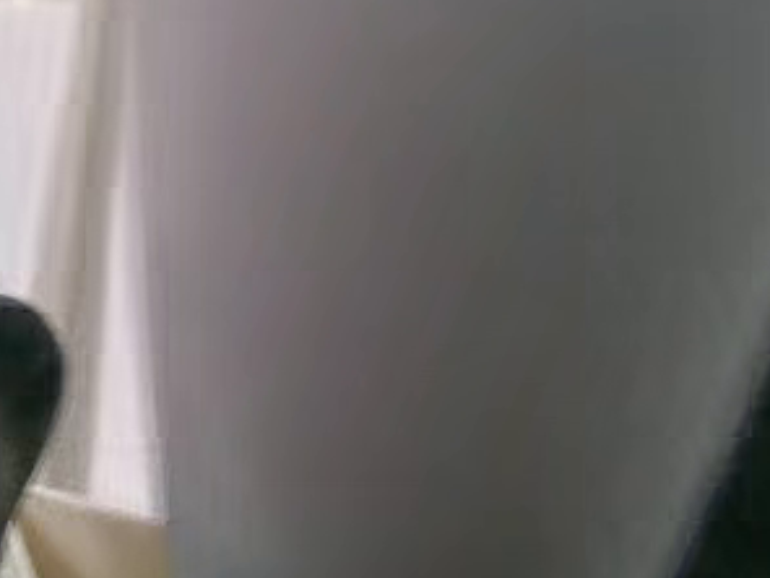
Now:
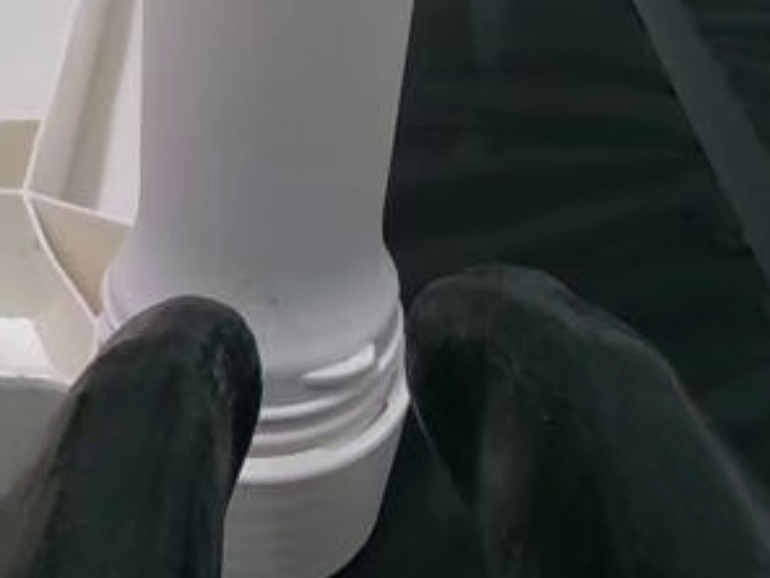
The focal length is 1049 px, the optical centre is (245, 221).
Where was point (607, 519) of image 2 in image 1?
on the gripper
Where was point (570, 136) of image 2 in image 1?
hidden
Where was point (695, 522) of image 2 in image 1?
on the gripper
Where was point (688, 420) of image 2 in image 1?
on the gripper
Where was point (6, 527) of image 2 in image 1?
on the gripper
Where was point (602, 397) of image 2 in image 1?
on the gripper
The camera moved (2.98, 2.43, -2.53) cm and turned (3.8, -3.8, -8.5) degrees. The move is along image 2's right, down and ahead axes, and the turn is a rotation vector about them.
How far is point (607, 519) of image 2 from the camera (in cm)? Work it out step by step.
Same point in image 1: it moves with the camera, so can't triangulate
Depth ≈ 6.2 cm
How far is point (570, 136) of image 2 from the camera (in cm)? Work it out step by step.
Same point in image 1: hidden, so can't triangulate
Depth ≈ 28.9 cm
